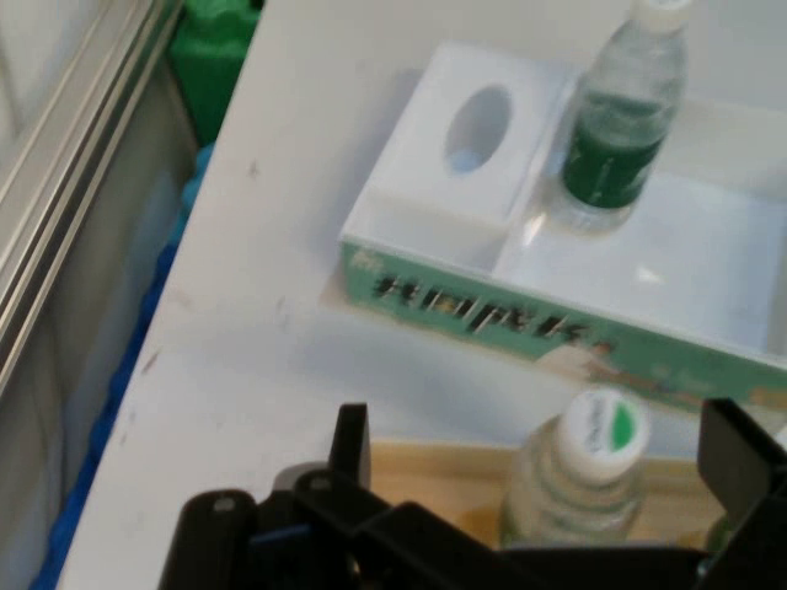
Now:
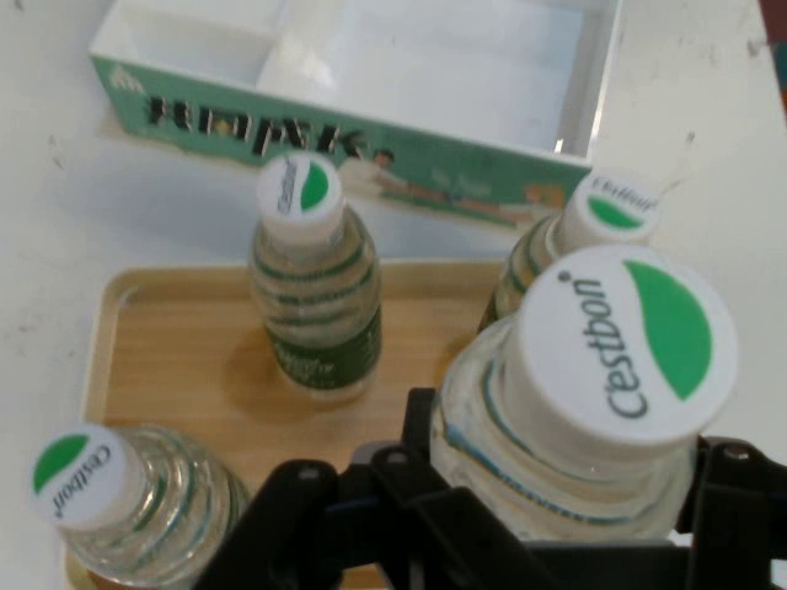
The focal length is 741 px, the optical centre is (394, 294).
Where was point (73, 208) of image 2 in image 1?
[297, 370]
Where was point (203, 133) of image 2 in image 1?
[422, 309]
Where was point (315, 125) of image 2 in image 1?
[541, 315]
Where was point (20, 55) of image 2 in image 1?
[252, 223]
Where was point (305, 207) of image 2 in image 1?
[614, 448]
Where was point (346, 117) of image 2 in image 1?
[575, 311]
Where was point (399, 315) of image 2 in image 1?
hidden
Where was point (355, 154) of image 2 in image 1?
[572, 342]
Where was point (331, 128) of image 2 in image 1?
[556, 319]
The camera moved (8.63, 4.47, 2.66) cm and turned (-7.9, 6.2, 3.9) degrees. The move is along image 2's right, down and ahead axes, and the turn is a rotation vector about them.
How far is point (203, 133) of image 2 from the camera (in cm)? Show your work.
In image 1: (422, 309)
Lens distortion: small
Corrected for the turn = (422, 309) rotated by (7.9, -6.2, -3.9) degrees = (339, 207)
Disparity in x = 339 − 203 = 136 px
Pixels from centre = 339 − 394 = -55 px
Depth = (focal length × move right − pixels from centre × move ahead) ÷ disparity = (741 × 8.63 − (-55) × 2.66) ÷ 136 = (6394.83 − (-146.3)) ÷ 136 = 6541.13 ÷ 136 = 48.1 cm
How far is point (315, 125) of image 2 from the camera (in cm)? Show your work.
In image 1: (541, 315)
Lens distortion: small
Corrected for the turn = (541, 315) rotated by (7.9, -6.2, -3.9) degrees = (457, 206)
Disparity in x = 457 − 315 = 142 px
Pixels from centre = 457 − 394 = 63 px
Depth = (focal length × move right − pixels from centre × move ahead) ÷ disparity = (741 × 8.63 − 63 × 2.66) ÷ 142 = (6394.83 − 167.58) ÷ 142 = 6227.25 ÷ 142 = 43.9 cm
